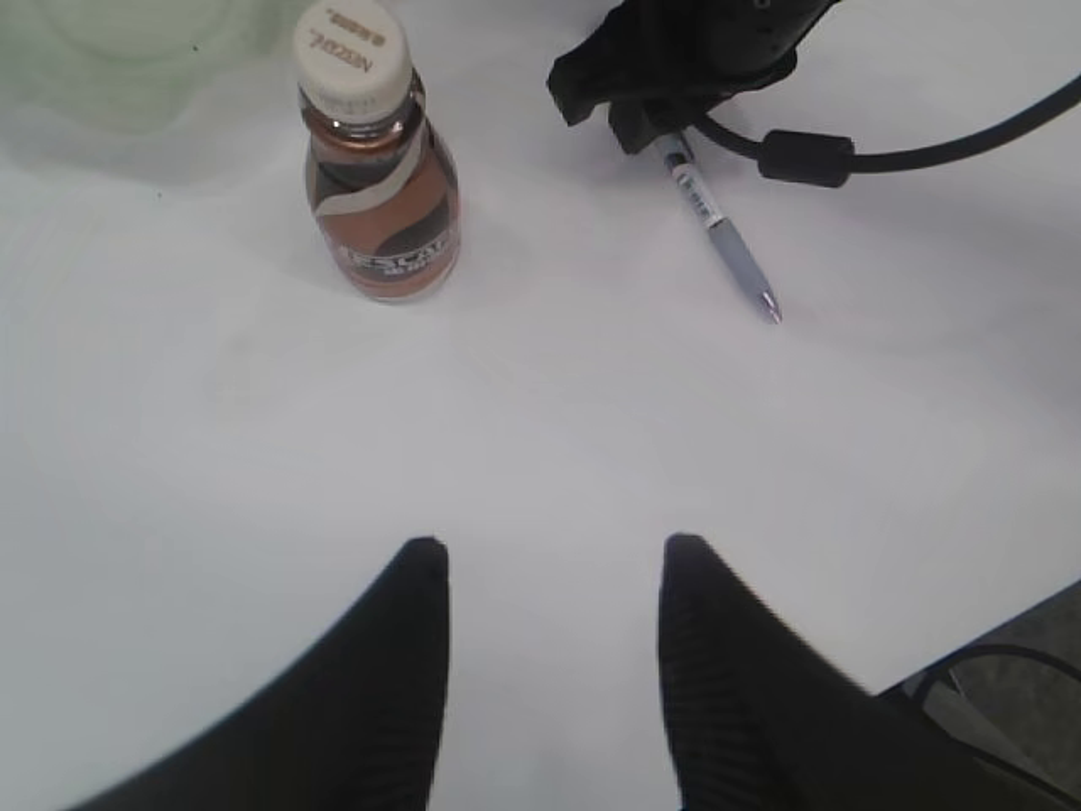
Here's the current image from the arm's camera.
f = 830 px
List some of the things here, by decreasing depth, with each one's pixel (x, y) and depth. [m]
- translucent green bowl: [115, 65], 0.393 m
- brown bottle: [382, 183], 0.281 m

